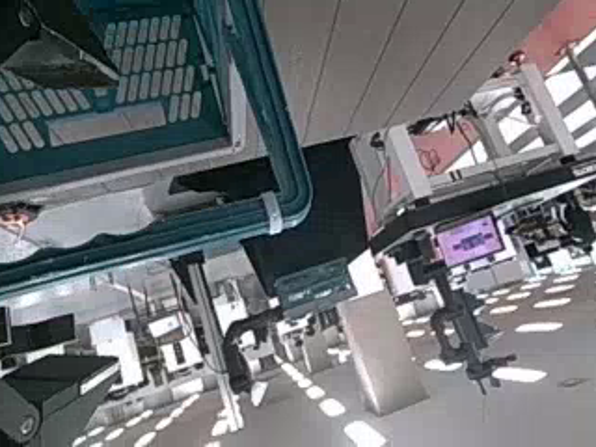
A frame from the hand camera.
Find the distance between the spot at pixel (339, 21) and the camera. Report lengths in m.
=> roughly 0.468 metres
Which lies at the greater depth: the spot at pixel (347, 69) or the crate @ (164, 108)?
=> the spot at pixel (347, 69)
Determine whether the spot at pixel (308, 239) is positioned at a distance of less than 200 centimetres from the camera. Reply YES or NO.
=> NO
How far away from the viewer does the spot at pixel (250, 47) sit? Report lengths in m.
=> roughly 0.177 metres
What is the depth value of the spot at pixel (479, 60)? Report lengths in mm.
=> roughly 647 millimetres
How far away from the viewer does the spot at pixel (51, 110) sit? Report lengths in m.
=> roughly 0.326 metres
